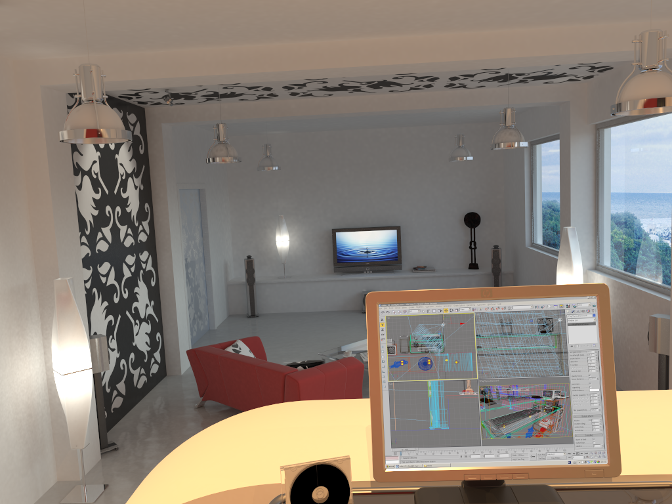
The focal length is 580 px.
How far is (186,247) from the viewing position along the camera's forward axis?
30.0ft

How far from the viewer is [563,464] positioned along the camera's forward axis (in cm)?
108

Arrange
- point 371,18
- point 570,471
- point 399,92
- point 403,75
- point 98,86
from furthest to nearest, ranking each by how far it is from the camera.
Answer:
point 399,92 → point 403,75 → point 371,18 → point 98,86 → point 570,471

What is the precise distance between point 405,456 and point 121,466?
4.83 meters

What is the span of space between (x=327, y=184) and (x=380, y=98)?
178 inches

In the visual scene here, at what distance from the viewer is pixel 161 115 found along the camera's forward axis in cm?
738

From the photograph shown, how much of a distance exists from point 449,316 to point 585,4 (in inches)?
139

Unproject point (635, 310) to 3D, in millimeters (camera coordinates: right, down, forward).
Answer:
(3122, 605, 6065)

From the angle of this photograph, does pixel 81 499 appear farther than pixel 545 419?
Yes

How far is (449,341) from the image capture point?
3.63 feet

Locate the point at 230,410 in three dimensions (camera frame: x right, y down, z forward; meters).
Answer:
(-1.17, 1.75, 6.41)

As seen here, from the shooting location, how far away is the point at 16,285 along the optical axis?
178 inches

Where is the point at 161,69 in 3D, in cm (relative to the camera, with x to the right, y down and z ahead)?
(-137, -143, 456)

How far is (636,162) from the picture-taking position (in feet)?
20.2

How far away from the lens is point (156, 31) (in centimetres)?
398

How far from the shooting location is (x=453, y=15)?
3933 mm

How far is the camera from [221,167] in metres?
11.3

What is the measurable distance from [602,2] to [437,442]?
371 cm

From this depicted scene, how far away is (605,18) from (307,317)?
766 centimetres

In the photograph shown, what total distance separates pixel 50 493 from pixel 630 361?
5.75 m

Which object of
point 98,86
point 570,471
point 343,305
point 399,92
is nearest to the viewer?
point 570,471

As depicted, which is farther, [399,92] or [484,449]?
[399,92]

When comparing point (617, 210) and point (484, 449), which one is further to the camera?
point (617, 210)
